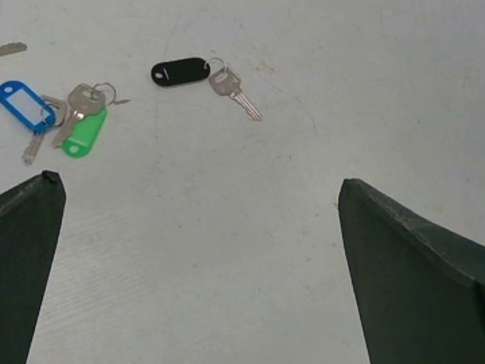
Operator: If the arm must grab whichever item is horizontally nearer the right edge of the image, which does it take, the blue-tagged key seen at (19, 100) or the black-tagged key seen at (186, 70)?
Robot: the black-tagged key
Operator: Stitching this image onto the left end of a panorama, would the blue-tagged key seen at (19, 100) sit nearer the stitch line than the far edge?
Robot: no
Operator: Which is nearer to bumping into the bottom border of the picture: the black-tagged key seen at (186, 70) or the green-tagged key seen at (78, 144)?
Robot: the green-tagged key
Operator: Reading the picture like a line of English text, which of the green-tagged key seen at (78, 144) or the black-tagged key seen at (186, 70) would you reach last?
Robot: the black-tagged key
